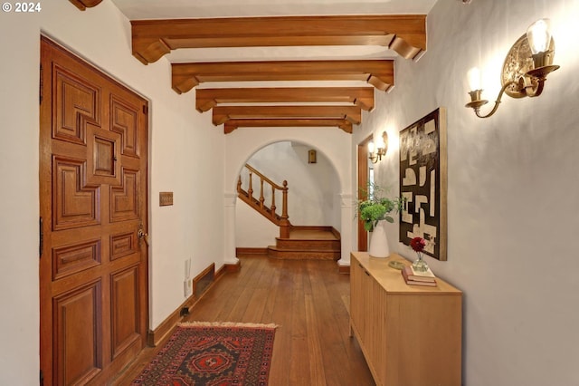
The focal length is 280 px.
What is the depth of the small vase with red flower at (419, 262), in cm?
179.6
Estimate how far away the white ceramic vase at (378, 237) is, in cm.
244.7
